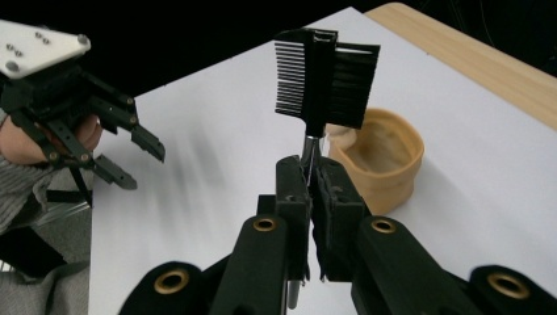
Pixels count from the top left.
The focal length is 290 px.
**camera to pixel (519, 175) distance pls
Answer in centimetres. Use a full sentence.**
As far as I can tell, pixel (519, 175) is 27.1 centimeters from the camera.

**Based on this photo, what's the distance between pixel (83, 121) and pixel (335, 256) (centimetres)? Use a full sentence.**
Pixel (335, 256) lies at a distance from pixel (83, 121) of about 31.0 centimeters.

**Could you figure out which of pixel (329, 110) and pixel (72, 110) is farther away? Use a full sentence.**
Between pixel (329, 110) and pixel (72, 110), the greater distance from the camera belongs to pixel (72, 110).

